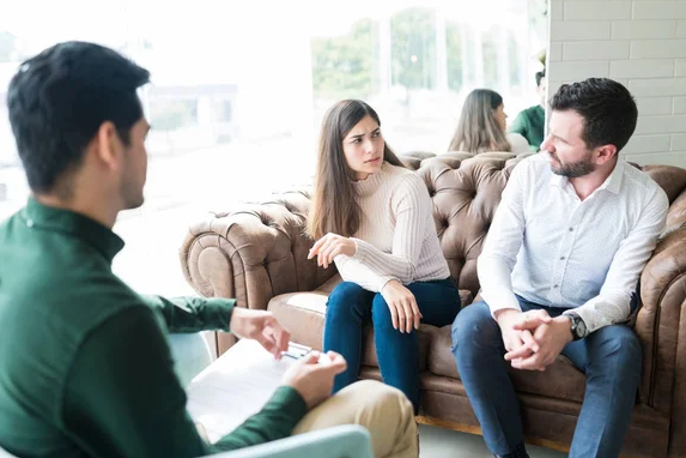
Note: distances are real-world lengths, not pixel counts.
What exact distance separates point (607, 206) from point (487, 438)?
0.75 metres

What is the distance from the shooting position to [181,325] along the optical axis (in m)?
1.35

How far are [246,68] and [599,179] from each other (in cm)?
243

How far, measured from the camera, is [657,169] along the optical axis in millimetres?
2405

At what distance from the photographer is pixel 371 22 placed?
4.73 m

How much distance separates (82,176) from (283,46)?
11.4 ft

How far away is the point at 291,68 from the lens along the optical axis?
433 cm

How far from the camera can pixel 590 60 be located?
2.97 m

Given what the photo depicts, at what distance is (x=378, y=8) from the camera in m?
4.70

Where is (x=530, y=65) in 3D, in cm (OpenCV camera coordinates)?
(142, -124, 495)

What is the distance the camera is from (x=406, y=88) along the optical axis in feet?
16.3

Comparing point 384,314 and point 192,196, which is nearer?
point 384,314

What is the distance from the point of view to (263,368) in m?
1.46

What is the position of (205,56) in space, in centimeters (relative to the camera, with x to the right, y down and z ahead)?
(-73, -91, 343)

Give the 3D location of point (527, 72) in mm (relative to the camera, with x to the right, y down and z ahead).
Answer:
(1475, -1250, 5228)

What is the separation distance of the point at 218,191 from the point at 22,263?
9.07 feet

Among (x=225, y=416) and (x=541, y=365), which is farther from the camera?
(x=541, y=365)

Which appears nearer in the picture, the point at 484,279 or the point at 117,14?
the point at 484,279

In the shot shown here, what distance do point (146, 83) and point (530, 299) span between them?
143 cm

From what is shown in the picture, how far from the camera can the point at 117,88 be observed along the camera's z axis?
902mm

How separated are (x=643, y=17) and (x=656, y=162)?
2.17 ft

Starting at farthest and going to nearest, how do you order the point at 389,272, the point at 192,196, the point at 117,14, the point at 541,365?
1. the point at 192,196
2. the point at 117,14
3. the point at 389,272
4. the point at 541,365

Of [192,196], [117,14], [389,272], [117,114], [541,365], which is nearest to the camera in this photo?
[117,114]
